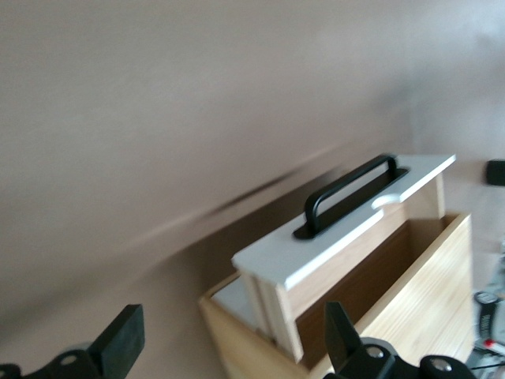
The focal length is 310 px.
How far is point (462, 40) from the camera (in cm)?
81.3
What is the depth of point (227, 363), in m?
0.44
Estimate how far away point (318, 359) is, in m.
0.29
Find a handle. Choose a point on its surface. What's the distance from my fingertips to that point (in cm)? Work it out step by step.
Where the fingertips would meet: pixel (235, 308), depth: about 16.4 cm
Handle: pixel (312, 227), depth: about 30.8 cm
Forward = object depth - fingertip depth = 30.8 - 16.4 = 14.4 cm
Right of the fingertips: about 6.9 cm
Down from the fingertips: about -2.8 cm
Straight-line distance = sqrt(forward^2 + right^2 + down^2) = sqrt(14.4^2 + 6.9^2 + (-2.8)^2) = 16.2 cm
